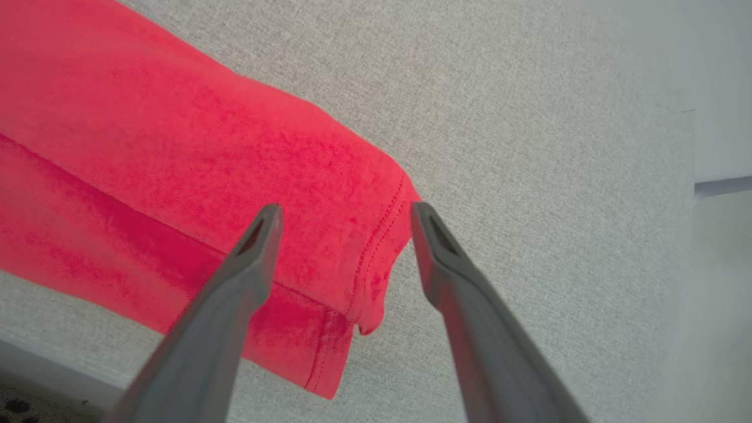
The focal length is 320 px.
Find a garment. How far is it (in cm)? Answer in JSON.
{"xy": [107, 152], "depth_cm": 14.3}
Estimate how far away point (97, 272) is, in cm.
15.4
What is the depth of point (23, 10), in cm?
13.6
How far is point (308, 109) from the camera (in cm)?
15.9
